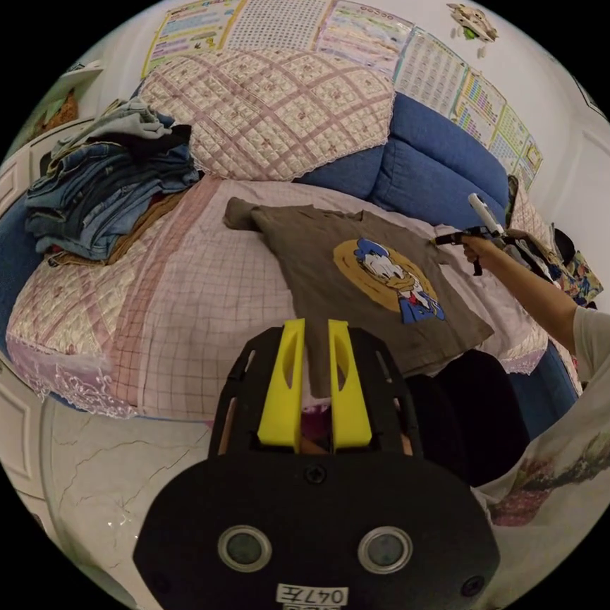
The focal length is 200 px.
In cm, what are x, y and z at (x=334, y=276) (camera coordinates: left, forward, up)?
(-9.0, 60.2, 9.0)

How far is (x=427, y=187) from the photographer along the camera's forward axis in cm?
119.2

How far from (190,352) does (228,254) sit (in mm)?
335

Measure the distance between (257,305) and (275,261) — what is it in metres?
0.186

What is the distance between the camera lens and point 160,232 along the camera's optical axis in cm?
62.4

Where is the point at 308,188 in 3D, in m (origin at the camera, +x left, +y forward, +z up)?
(-0.012, 1.123, 0.723)

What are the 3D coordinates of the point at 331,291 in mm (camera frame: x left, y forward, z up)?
(-72, 550, 38)

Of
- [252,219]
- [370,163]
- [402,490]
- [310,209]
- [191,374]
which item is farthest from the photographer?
[370,163]

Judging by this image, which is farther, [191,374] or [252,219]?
[252,219]

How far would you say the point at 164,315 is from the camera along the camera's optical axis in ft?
1.339

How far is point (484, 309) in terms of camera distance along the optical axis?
73.9cm

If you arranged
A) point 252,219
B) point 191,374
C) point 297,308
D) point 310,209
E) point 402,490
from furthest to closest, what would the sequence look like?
1. point 310,209
2. point 252,219
3. point 297,308
4. point 191,374
5. point 402,490

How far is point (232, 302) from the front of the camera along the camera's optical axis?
18.64 inches

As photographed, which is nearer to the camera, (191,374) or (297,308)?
(191,374)

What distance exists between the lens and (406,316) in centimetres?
54.4

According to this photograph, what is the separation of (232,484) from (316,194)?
127.2cm

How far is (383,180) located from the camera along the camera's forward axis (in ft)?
4.014

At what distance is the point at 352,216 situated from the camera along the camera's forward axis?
99.5 centimetres

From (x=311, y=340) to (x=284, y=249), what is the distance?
331 millimetres

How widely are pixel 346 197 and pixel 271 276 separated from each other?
983 mm

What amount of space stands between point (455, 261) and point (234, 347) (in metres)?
1.318

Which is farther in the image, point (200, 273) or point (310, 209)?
point (310, 209)

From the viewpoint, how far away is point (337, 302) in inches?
20.84
